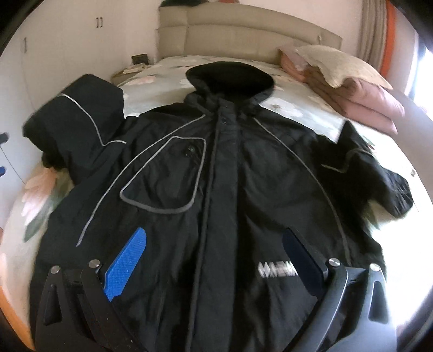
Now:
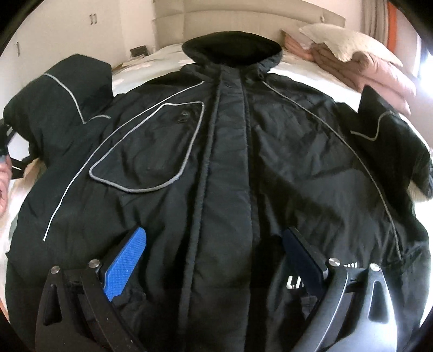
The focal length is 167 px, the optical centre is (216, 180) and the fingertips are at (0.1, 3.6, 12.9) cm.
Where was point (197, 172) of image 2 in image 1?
[203, 202]
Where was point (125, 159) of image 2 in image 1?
[147, 185]
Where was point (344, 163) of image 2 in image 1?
[308, 195]
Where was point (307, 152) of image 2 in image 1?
[280, 186]
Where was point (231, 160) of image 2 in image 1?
[225, 192]
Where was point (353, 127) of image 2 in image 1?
[325, 161]
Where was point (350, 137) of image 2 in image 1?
[320, 171]
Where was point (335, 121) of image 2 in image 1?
[310, 155]
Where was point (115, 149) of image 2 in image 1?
[138, 175]
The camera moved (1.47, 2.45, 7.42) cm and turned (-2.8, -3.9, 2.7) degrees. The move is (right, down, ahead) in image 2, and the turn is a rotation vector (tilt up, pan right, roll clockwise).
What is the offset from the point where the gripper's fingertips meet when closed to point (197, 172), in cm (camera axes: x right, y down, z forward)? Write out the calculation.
In image 1: (203, 202)
Lens distortion: small
Without the rotation = (203, 202) rotated by (2.8, 3.9, -2.7) degrees = (215, 194)
Disparity in y = 194 − 172 = 22 px
Pixels from centre = 194 − 180 = 14 px
Depth = (focal length × move down − pixels from centre × move ahead) ÷ disparity = (167 × 2.45 − 14 × 7.42) ÷ 22 = (409.15 − 103.88) ÷ 22 = 305.27 ÷ 22 = 13.9 cm
Right of the camera = (x − centre x) × depth ÷ focal length = (197 − 216) × 13.9 ÷ 167 = -1.6 cm
Down from the camera = (y − centre y) × depth ÷ focal length = (172 − 180) × 13.9 ÷ 167 = -0.7 cm
Offset = (right, down, depth) − fingertips = (-1.6, -0.7, 13.9) − (0.1, 3.6, 12.9) = (-1.7, -4.3, 1.0) cm
Would the fingertips close on that exact spot? no
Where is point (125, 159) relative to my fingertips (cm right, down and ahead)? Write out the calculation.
In image 1: (147, 185)
Lens distortion: too large to triangulate
Estimated depth ≈ 16.0 cm
Right of the camera ≈ -9.9 cm
Down from the camera ≈ -2.3 cm
Offset = (right, down, depth) − fingertips = (-9.9, -2.3, 16.0) − (0.1, 3.6, 12.9) = (-10.0, -5.9, 3.1) cm
Would the fingertips close on that exact spot? no
